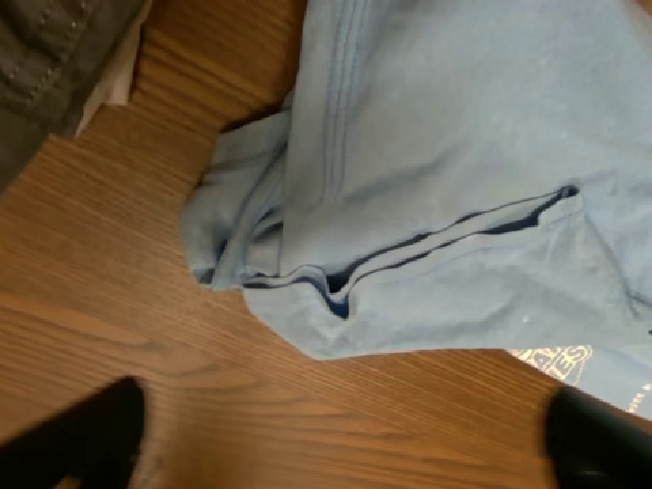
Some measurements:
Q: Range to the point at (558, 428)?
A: Around 3.4in.
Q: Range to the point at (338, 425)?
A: Around 11.6in.
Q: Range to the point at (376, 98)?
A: Around 7.5in.
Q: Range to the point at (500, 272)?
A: Around 8.7in.
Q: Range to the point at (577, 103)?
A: Around 7.6in.
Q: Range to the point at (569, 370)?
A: Around 10.1in.
